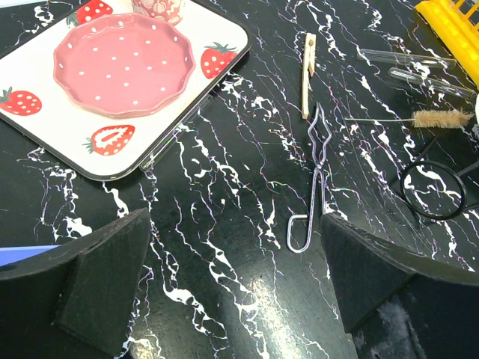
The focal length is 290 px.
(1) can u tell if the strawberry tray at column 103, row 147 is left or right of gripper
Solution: Left.
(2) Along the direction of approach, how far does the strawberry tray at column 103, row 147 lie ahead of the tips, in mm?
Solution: It's 197 mm.
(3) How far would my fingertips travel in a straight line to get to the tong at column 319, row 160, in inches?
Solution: approx 11.6 in
